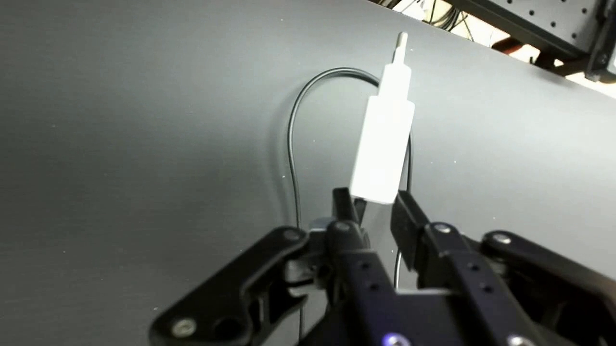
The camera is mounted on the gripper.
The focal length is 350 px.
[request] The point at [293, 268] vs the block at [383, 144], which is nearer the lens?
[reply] point at [293, 268]
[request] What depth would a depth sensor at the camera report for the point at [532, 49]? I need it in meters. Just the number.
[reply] 0.465
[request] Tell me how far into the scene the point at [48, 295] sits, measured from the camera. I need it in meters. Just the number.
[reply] 0.377
